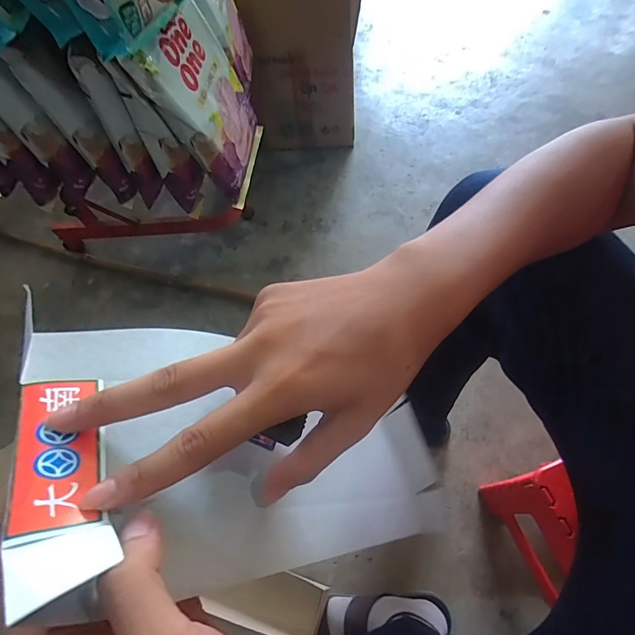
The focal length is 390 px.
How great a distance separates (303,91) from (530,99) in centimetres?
76.7

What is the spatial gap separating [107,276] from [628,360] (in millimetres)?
1078

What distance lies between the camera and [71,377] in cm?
21.5

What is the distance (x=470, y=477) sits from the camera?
27.37 inches

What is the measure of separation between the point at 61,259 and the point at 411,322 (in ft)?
3.686

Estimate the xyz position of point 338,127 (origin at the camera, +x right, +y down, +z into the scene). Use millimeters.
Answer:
(69, -545, 1201)

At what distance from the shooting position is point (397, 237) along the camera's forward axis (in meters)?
1.069

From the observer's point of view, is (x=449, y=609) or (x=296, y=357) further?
(x=449, y=609)

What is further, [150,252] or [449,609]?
[150,252]

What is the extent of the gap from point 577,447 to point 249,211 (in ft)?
3.066

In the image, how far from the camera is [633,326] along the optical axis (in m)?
0.365

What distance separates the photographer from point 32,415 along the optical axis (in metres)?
0.193

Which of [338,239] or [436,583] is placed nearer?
[436,583]

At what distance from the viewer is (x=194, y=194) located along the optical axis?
75.8 cm

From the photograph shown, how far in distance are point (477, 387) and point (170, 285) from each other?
0.771 meters

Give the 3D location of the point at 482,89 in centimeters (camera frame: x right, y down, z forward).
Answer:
(56.6, -76.4, 136.8)

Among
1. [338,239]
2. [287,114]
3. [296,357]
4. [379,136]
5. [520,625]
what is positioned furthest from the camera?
[379,136]

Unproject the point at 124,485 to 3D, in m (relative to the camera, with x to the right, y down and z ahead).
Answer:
(-0.083, 0.074, 0.170)

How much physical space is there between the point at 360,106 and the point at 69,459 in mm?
1401

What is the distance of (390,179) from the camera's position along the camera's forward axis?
45.48 inches

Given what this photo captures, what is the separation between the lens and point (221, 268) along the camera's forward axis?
3.333ft

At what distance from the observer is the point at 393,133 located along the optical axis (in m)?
1.263

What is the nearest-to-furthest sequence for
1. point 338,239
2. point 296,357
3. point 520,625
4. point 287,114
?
1. point 296,357
2. point 520,625
3. point 338,239
4. point 287,114
